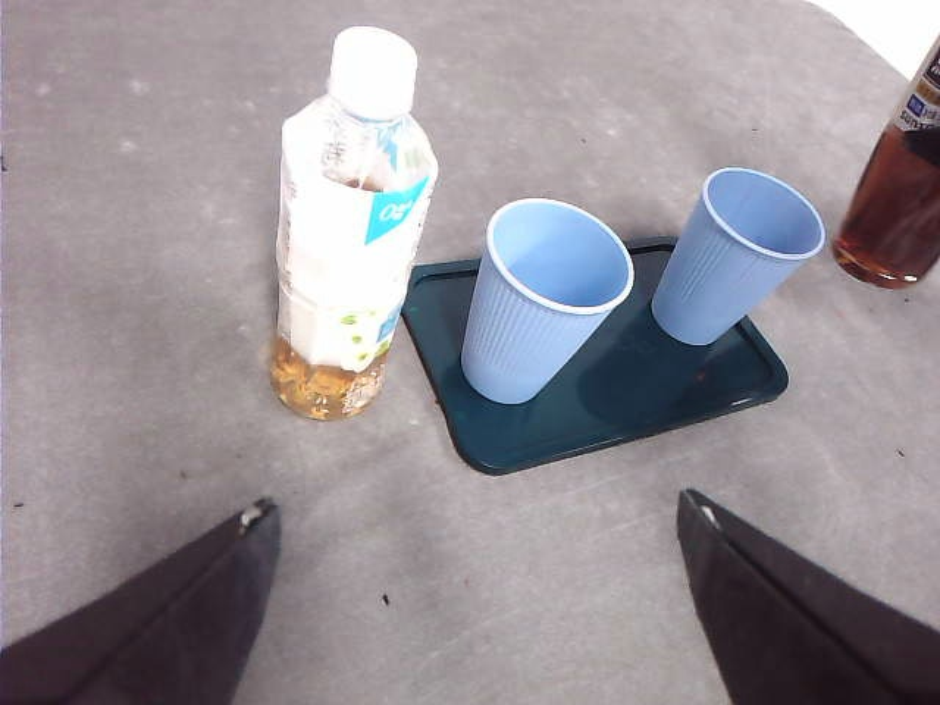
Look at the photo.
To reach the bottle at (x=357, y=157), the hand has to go left.
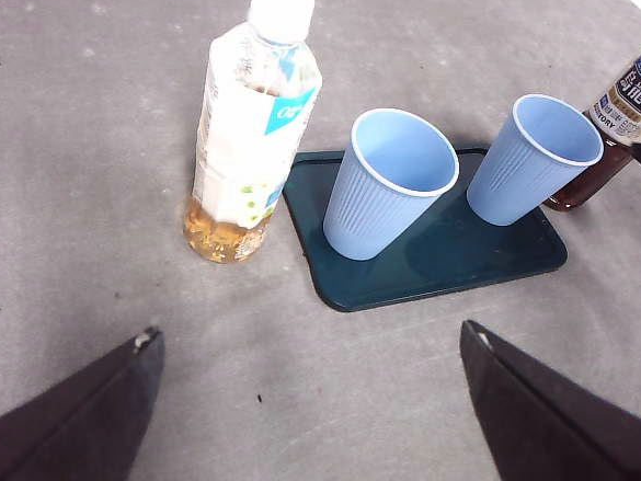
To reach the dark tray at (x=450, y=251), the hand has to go right.
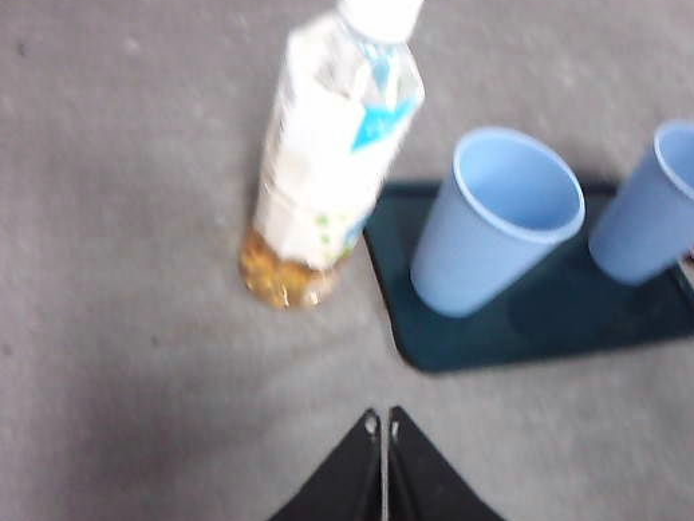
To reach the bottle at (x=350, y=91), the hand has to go left.
